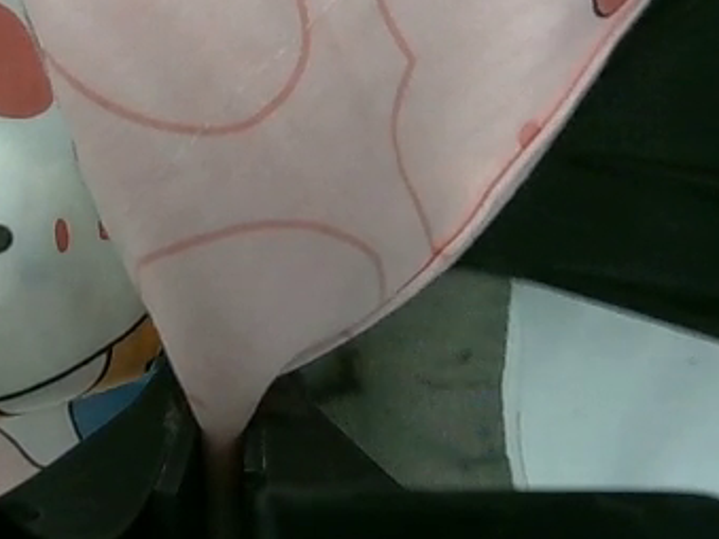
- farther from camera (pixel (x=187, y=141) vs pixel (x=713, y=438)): pixel (x=713, y=438)
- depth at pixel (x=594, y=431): 23.9 centimetres
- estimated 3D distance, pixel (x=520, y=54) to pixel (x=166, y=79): 5.7 centimetres
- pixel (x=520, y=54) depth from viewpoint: 13.9 centimetres
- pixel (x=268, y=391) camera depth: 11.5 centimetres
